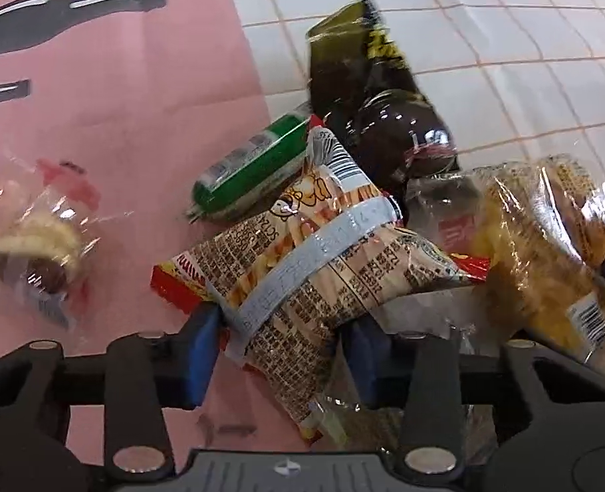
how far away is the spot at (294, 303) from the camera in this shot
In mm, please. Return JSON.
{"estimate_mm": 136}
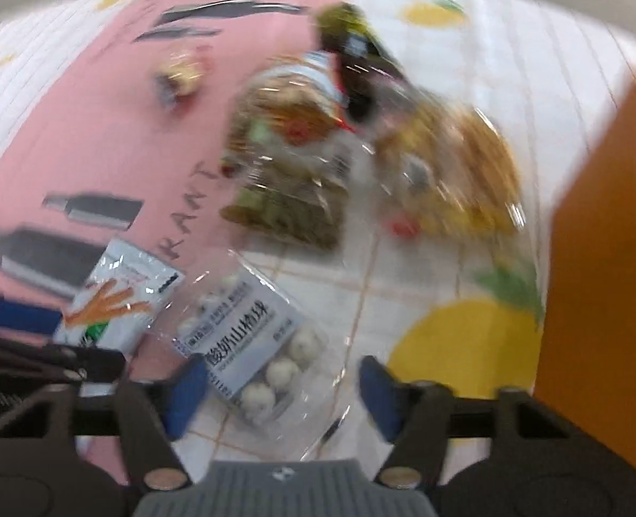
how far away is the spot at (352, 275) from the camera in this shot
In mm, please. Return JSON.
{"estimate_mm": 213}
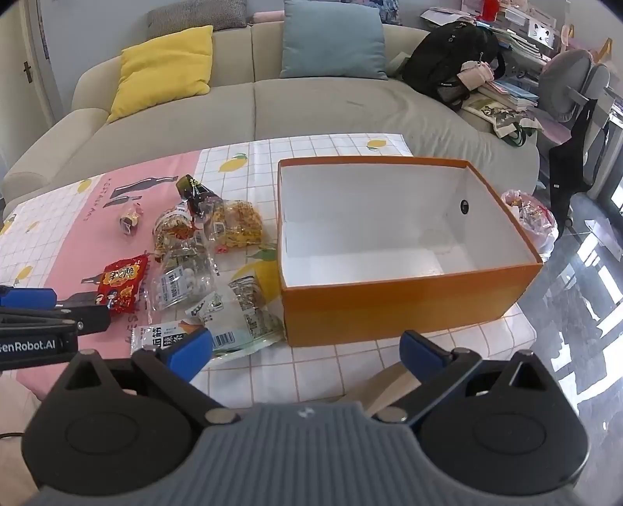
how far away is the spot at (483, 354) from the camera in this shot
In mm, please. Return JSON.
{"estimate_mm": 307}
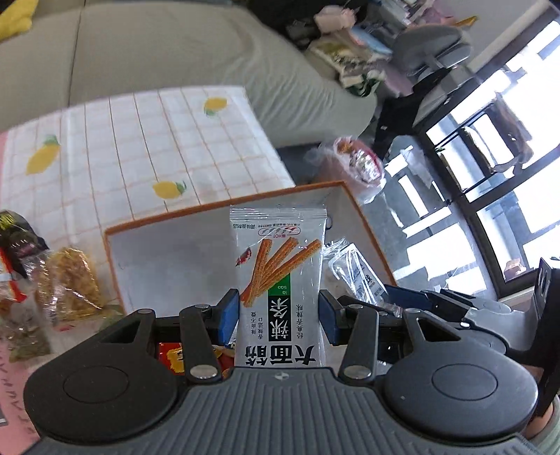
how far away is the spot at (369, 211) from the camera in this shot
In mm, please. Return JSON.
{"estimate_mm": 1354}
